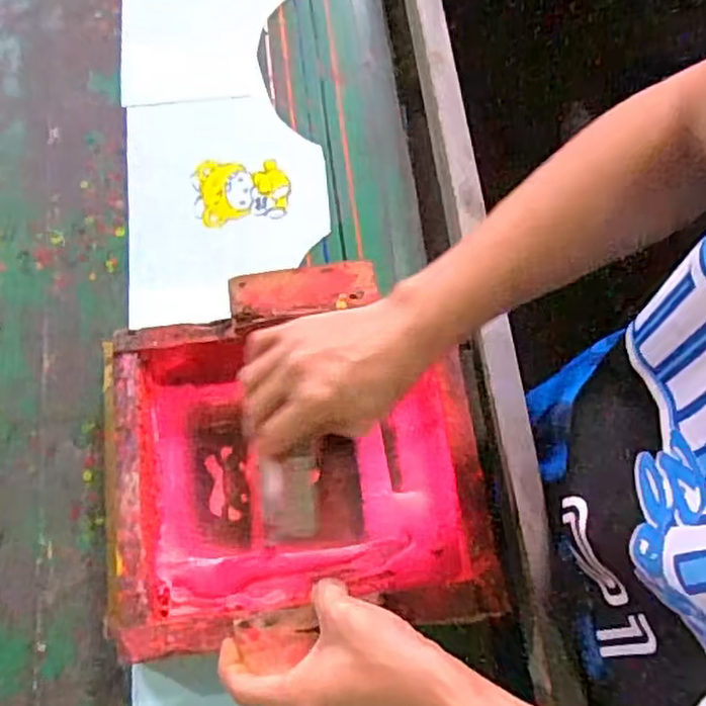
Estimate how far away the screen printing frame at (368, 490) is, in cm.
52.9
